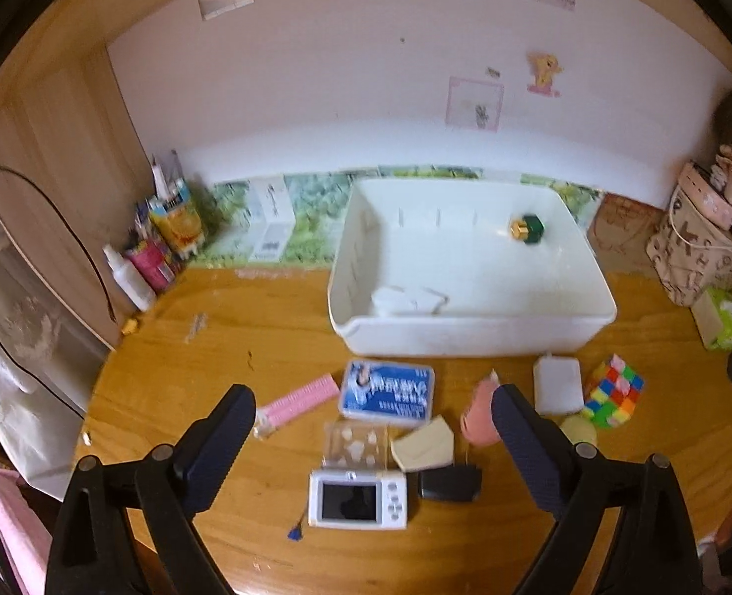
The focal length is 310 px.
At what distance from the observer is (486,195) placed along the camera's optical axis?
418 millimetres

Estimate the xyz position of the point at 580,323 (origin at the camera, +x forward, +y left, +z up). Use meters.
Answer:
(0.252, -0.217, -0.025)

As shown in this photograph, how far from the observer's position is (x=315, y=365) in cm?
34.9

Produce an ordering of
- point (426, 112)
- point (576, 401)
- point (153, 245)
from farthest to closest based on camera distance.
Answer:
point (153, 245)
point (426, 112)
point (576, 401)

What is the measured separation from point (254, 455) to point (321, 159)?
40.5 cm

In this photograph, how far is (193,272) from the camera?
47.7 cm

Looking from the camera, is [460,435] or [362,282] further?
[362,282]

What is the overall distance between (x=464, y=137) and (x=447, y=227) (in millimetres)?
151

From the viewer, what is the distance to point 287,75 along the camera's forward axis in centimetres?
32.0

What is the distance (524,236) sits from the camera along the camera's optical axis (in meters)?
0.42

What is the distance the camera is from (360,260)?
0.44 meters

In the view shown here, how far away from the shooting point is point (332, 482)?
242 mm

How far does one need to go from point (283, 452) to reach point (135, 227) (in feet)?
1.28

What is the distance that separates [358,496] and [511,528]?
15.8 cm

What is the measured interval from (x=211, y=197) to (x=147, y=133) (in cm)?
18.7

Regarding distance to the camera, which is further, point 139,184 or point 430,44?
point 139,184

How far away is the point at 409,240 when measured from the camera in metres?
0.46

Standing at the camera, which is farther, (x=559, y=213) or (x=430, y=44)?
(x=559, y=213)

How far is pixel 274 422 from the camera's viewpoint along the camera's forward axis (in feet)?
0.94

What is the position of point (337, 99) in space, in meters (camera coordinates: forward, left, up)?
(0.346, 0.039, 0.265)

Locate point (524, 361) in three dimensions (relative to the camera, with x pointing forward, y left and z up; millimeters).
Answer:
(321, -187, -75)

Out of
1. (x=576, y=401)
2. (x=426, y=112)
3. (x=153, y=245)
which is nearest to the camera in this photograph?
(x=576, y=401)

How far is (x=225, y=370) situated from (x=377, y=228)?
1.021 feet
